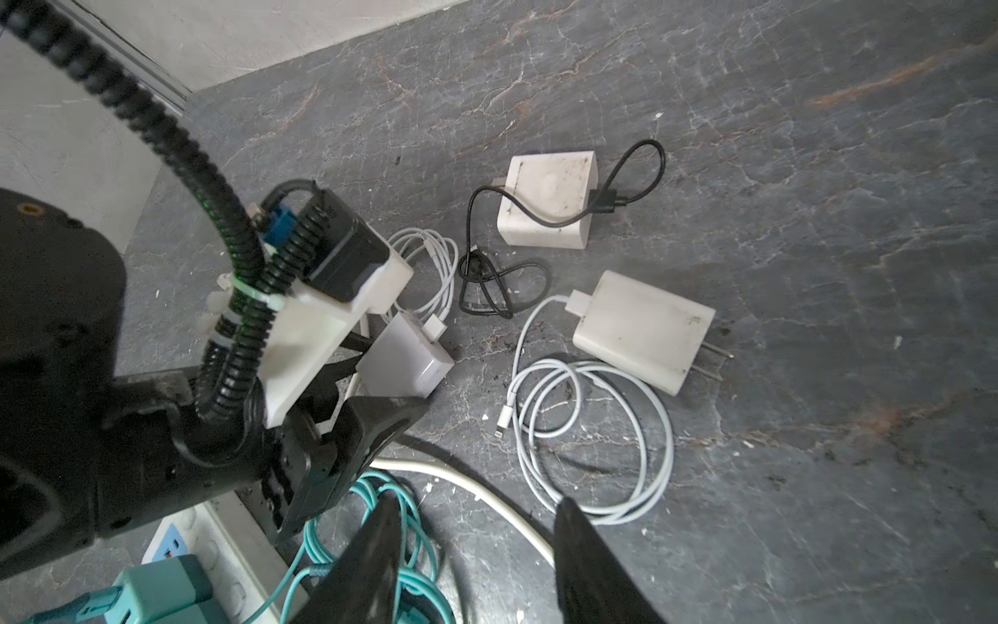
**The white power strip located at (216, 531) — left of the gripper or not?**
yes

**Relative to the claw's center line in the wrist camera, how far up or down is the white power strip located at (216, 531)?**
down 173 mm

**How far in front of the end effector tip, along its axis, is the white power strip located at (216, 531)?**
108 mm

